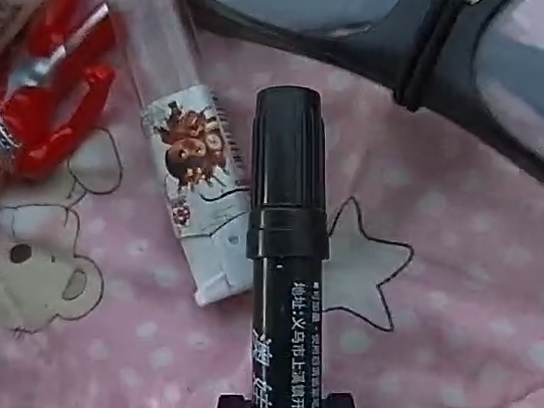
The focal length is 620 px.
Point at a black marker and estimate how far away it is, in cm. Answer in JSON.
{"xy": [288, 242], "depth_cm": 11.6}
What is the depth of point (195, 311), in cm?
14.1
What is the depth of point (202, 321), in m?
0.140
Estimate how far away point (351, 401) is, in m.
0.120
